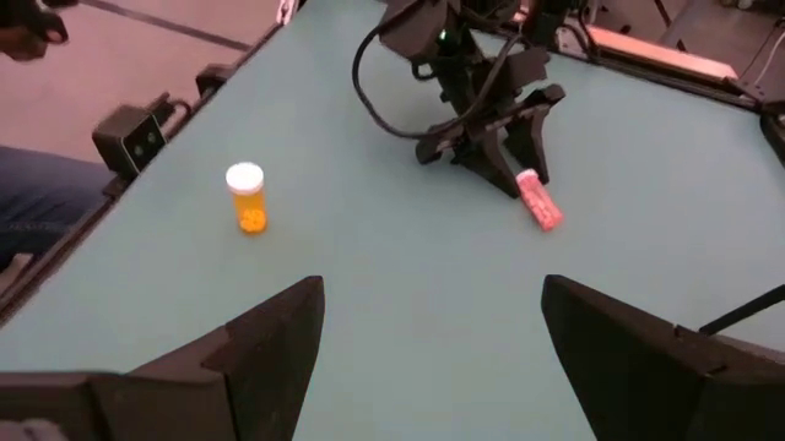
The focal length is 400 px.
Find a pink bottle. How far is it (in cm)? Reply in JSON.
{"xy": [535, 196], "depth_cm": 40.4}
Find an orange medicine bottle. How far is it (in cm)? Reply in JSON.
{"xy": [243, 173], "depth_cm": 29.6}
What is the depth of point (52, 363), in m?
0.252
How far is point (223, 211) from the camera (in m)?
0.344
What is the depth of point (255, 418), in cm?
6.7
